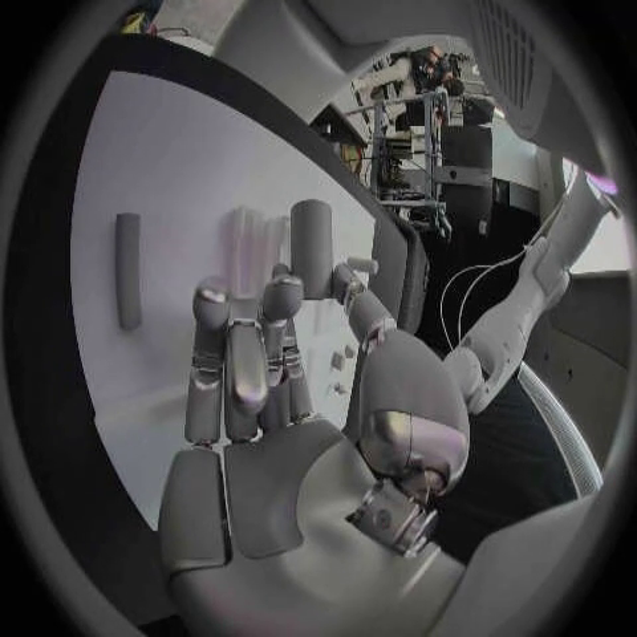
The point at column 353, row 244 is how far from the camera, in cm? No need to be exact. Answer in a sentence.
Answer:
The range from the camera to the point at column 353, row 244 is 25 cm.
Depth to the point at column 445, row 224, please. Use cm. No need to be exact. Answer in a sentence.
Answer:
Measured from the camera, the point at column 445, row 224 is 80 cm away.
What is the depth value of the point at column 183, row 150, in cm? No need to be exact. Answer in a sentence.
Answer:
The range from the camera to the point at column 183, row 150 is 8 cm.
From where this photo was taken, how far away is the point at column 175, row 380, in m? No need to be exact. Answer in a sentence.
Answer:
The z-distance from the camera to the point at column 175, row 380 is 0.10 m.
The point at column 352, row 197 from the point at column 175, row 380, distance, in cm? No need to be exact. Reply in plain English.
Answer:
Straight-line distance, the point at column 352, row 197 to the point at column 175, row 380: 27 cm.
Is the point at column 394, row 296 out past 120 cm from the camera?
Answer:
No
